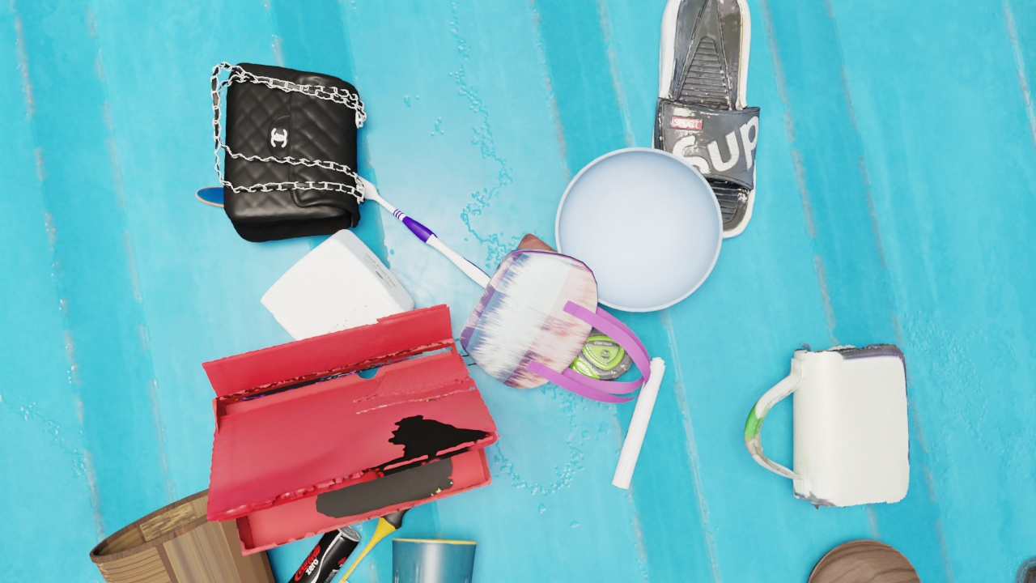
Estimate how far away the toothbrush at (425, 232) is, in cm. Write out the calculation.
Opposite edges: (358, 183), (487, 284)
Real span across the line of sight ≈ 16.0 cm
Span in pixels = sqrt((487 - 358)^2 + (284 - 183)^2) = 164 px
Focal length ≈ 740 px
Distance = focal length * real span / span in pixels = 740 * 16.0 / 164 = 72.2 cm
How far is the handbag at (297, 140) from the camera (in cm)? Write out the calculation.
Opposite edges: (286, 68), (286, 239)
Real span across the line of sight ≈ 15.4 cm
Span in pixels = 239 - 68 = 171 px
Distance = focal length * real span / span in pixels = 740 * 15.4 / 171 = 66.6 cm
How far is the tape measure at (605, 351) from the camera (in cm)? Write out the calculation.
Opposite edges: (584, 342), (629, 369)
Real span across the line of sight ≈ 5.1 cm
Span in pixels = sqrt((629 - 584)^2 + (369 - 342)^2) = 52 px
Distance = focal length * real span / span in pixels = 740 * 5.1 / 52 = 72.6 cm
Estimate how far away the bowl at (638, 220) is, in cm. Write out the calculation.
Opposite edges: (555, 230), (722, 230)
Real span across the line of sight ≈ 15.9 cm
Span in pixels = 722 - 555 = 167 px
Distance = focal length * real span / span in pixels = 740 * 15.9 / 167 = 70.5 cm
